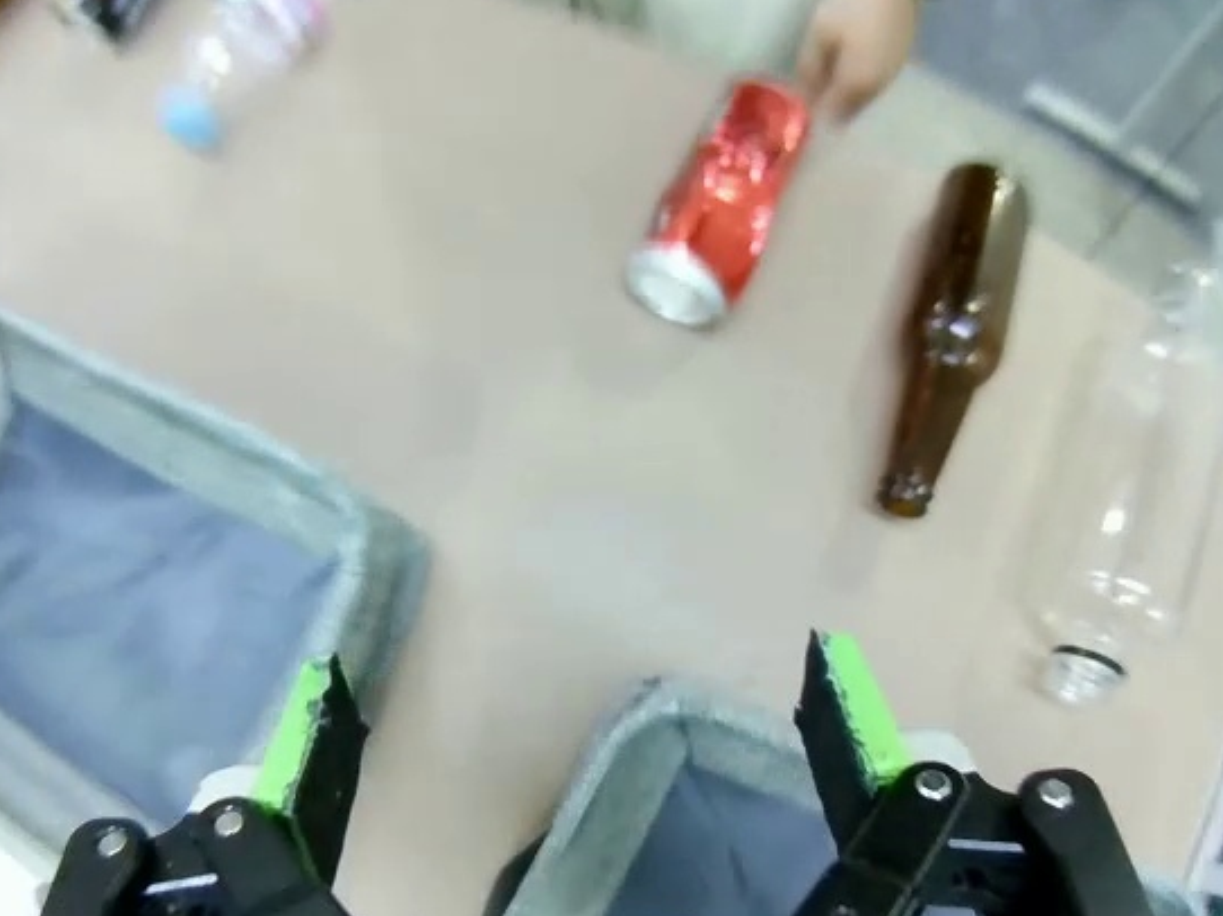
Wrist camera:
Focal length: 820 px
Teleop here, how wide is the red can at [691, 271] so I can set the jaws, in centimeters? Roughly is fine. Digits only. 5
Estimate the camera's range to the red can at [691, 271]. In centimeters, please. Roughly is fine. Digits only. 36
